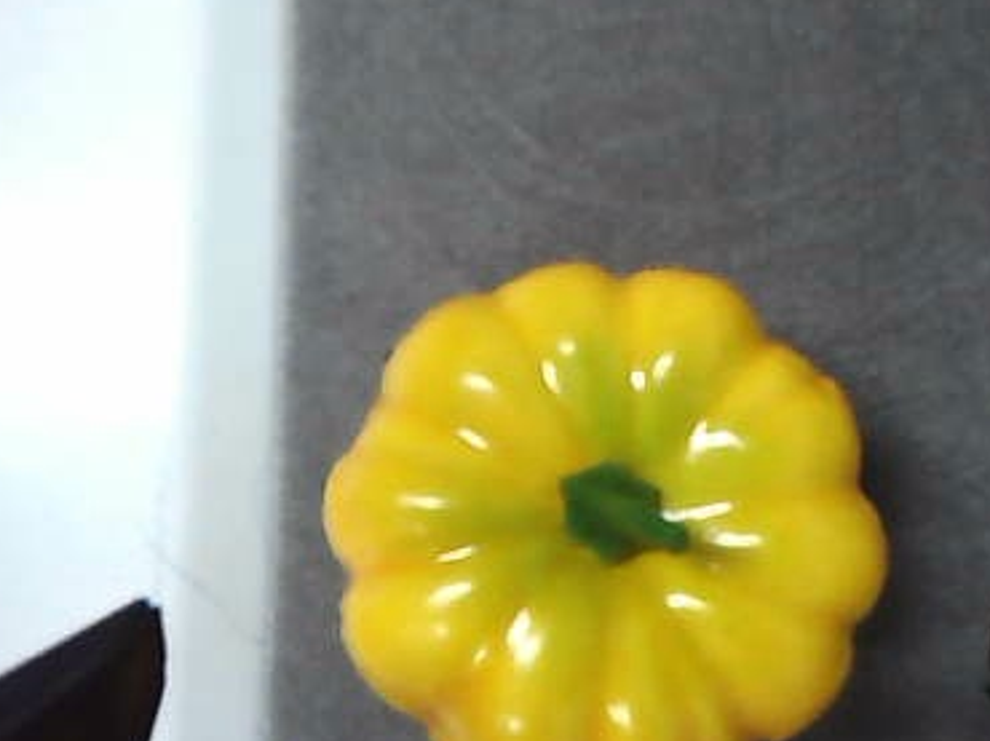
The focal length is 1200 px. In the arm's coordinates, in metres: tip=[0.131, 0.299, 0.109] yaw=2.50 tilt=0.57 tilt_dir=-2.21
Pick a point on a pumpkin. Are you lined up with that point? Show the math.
Pumpkin: pixel (606, 544)
Spot straight below the gripper: (583, 627)
Offset right in the image ≈ 0.003 m
Offset up in the image ≈ 0.011 m
Image right, in the arm's axes = (cos(yaw), sin(yaw)) = (cos(2.50), sin(2.50)) = (-0.801, 0.598)
Image up, in the arm's axes = (-sin(yaw), cos(yaw)) = (-0.598, -0.801)
Move = offset right × image right + offset up × image up = 0.003 × (-0.801, 0.598) + 0.011 × (-0.598, -0.801) = (-0.009, -0.007) m
New position = tip + move = (0.131, 0.299) + (-0.009, -0.007) = (0.122, 0.292) m
Length of the move = √((-0.009)² + (-0.007)²) = 0.011 m
Lined up (within 0.02 m)? 0.011 < 0.02, so yes
